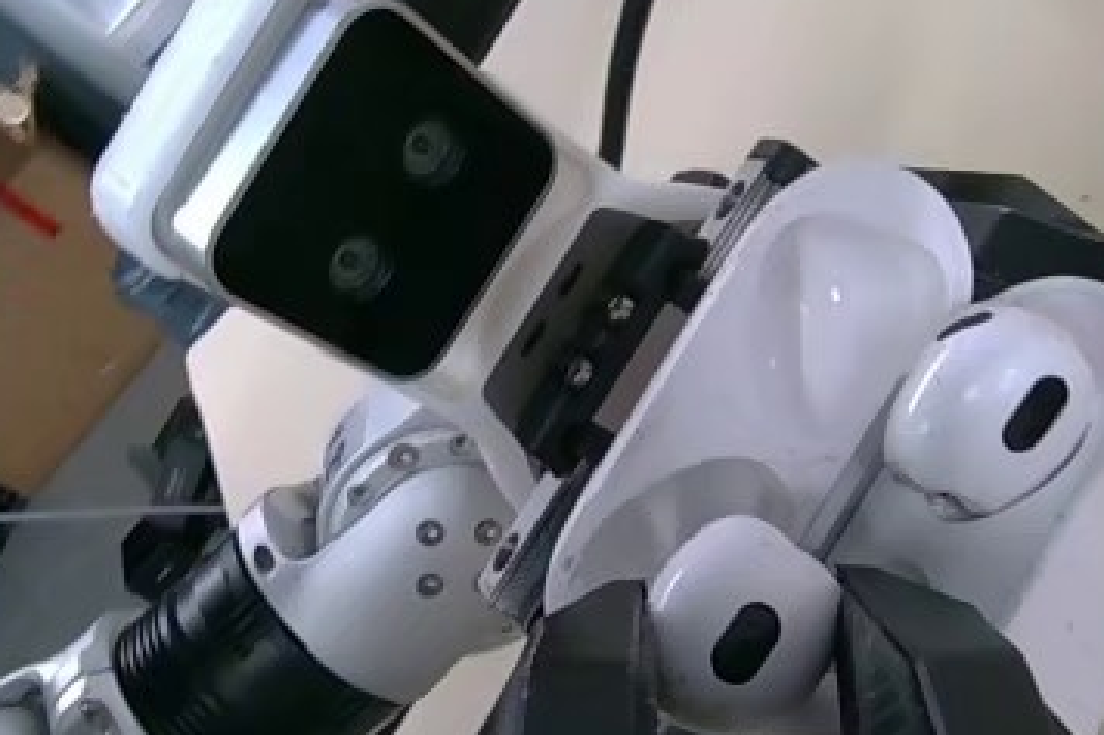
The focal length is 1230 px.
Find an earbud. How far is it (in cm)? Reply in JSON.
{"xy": [993, 410], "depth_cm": 11.1}
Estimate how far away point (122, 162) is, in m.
0.154
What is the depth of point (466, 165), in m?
0.158
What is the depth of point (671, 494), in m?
0.127
